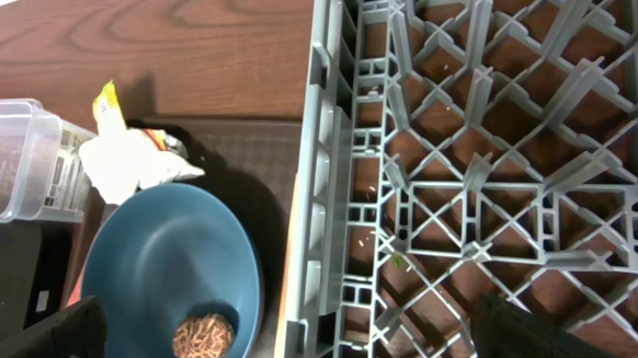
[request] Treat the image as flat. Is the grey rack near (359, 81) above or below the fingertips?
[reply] above
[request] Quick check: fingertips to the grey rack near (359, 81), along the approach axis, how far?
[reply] 26.6 cm
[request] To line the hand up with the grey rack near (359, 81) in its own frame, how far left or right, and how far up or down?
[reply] 6.0 cm to the right, then 3.1 cm up
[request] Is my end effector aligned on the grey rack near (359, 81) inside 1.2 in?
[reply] no
